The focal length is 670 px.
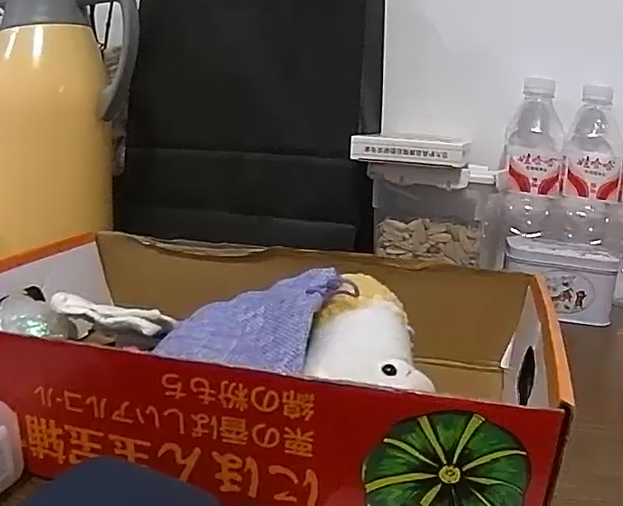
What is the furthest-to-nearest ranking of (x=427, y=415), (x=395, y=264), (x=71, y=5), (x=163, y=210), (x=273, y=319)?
1. (x=163, y=210)
2. (x=71, y=5)
3. (x=395, y=264)
4. (x=273, y=319)
5. (x=427, y=415)

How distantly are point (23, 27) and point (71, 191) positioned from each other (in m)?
0.164

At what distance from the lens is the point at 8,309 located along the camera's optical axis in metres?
0.358

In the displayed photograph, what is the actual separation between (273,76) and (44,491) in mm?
508

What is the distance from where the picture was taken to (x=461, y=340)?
0.440 meters

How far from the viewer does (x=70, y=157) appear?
1.896ft

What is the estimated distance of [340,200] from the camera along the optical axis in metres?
0.635

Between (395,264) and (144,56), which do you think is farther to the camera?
(144,56)

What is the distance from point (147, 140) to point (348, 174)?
0.220 m

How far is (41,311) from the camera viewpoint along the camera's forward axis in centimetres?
35.0

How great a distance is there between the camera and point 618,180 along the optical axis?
629mm

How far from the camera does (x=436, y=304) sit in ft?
1.446

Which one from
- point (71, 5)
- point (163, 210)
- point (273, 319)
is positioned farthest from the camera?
point (163, 210)

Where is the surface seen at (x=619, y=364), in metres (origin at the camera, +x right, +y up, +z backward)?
(0.238, -0.080, -0.476)

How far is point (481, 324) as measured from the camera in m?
0.435

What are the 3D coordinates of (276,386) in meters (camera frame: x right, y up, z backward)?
(-0.012, -0.046, -0.232)

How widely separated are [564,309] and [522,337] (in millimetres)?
217

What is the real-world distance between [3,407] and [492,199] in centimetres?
45.5

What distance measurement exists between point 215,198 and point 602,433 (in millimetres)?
444

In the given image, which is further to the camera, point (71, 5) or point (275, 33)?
point (275, 33)

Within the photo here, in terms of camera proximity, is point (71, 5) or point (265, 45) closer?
point (71, 5)

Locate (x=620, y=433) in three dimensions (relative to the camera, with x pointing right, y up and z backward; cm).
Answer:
(18.1, -10.0, -35.3)

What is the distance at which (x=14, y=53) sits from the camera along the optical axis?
0.555 meters
